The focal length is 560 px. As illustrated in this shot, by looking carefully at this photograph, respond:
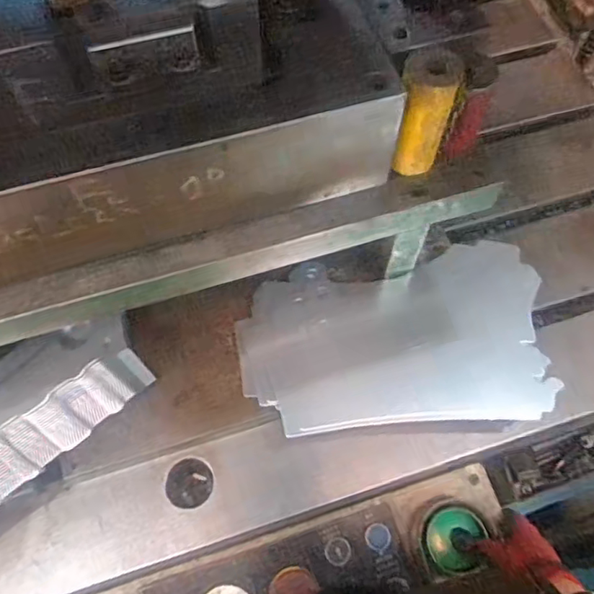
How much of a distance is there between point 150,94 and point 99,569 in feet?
1.572

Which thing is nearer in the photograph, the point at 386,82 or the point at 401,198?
the point at 386,82

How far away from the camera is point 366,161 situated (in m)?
0.517

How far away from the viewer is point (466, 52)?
0.504 meters

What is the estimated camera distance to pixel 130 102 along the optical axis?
1.369ft

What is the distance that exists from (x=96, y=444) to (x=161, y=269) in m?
0.222

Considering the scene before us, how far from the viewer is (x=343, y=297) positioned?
66.3 cm

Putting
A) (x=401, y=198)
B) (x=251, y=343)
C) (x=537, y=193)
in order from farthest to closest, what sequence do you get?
(x=537, y=193) > (x=251, y=343) > (x=401, y=198)

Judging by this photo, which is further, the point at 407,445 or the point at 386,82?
the point at 407,445

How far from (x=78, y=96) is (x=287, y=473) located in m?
0.435

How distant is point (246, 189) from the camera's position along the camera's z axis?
0.486m

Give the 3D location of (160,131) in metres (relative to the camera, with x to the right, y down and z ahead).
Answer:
(-0.108, -0.131, 0.440)

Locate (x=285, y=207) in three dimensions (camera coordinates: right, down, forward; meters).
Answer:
(-0.011, -0.085, 0.523)

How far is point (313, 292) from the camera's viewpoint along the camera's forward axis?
0.658 metres

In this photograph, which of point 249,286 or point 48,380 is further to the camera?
point 249,286

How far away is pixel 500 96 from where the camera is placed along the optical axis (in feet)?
2.743

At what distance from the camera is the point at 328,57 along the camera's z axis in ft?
1.502

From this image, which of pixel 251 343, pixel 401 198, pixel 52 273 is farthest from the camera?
pixel 251 343

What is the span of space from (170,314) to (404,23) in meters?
0.400

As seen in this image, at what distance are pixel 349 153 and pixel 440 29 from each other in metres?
0.146

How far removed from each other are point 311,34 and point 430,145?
5.99 inches

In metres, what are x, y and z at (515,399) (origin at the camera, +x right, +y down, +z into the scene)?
(0.243, 0.114, 0.619)

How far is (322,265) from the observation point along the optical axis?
0.683 m
